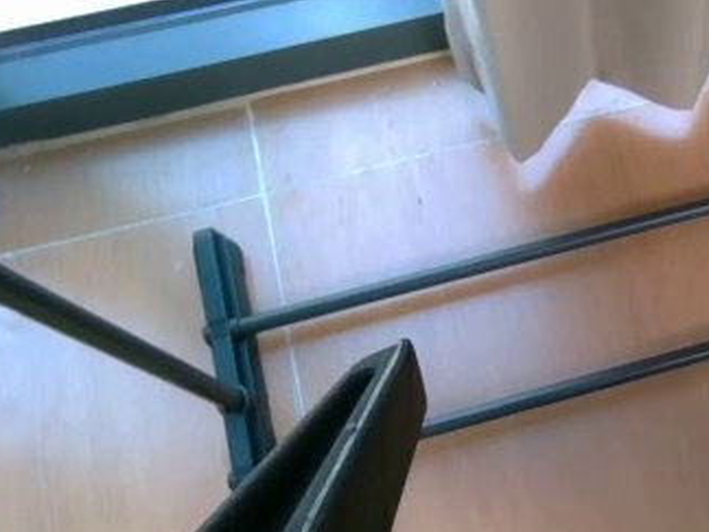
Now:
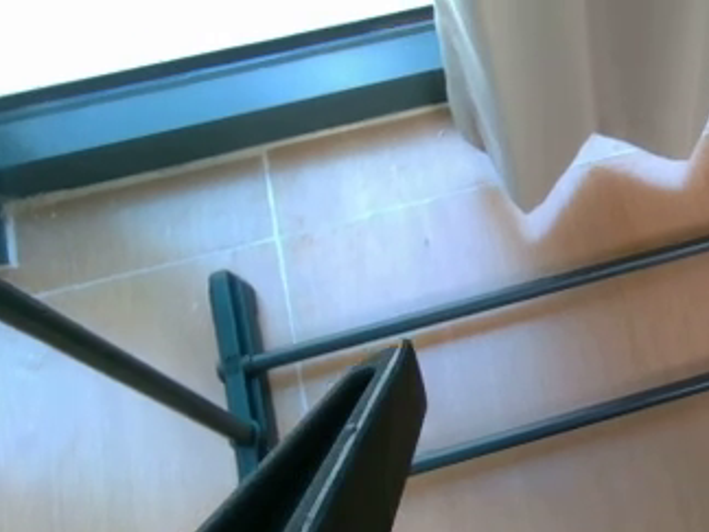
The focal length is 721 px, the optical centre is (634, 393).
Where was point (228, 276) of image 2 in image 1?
[213, 235]
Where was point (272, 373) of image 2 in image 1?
[260, 336]
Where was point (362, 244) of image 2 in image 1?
[352, 201]
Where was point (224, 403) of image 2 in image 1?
[211, 369]
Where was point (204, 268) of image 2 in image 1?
[188, 225]
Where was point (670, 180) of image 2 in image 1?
[672, 131]
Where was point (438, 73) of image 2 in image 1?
[438, 18]
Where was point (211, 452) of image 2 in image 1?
[199, 418]
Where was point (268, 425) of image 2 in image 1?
[257, 391]
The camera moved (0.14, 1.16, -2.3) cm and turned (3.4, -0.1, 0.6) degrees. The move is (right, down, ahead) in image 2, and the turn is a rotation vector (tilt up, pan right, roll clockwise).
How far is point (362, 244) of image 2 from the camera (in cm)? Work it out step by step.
Match in image 1: (352, 201)
Lens distortion: small
With the camera's turn undone = (352, 201) rotated by (-3.4, 0.1, -0.6) degrees = (356, 249)
Disparity in x = 356 - 362 = -6 px, too small to triangulate
Depth ≈ 88.1 cm
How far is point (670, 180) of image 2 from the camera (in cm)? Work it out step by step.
Match in image 1: (672, 131)
Lens distortion: small
With the camera's turn undone = (672, 131) rotated by (-3.4, 0.1, -0.6) degrees = (670, 178)
Disparity in y = 178 - 180 = -2 px, too small to triangulate
Depth ≈ 92.7 cm
